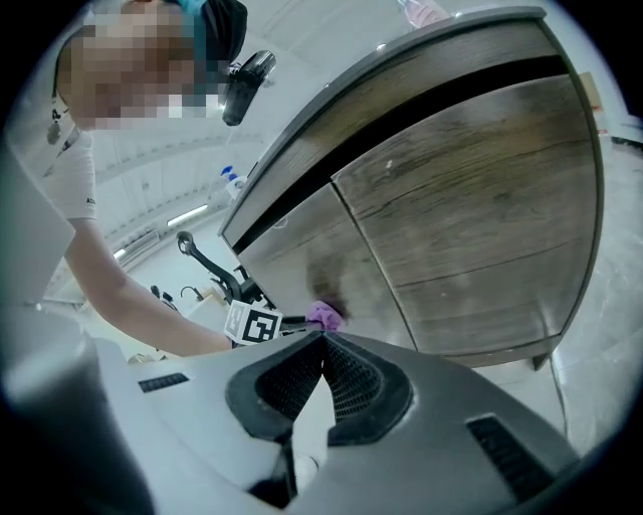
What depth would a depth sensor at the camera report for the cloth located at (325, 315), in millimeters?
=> 314mm
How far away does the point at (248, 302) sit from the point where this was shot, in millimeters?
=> 1162mm
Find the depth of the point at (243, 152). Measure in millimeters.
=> 3106mm
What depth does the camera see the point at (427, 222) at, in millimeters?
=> 163mm
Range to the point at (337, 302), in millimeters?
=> 328mm
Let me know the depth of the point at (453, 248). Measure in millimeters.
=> 160mm
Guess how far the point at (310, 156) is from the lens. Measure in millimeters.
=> 182mm
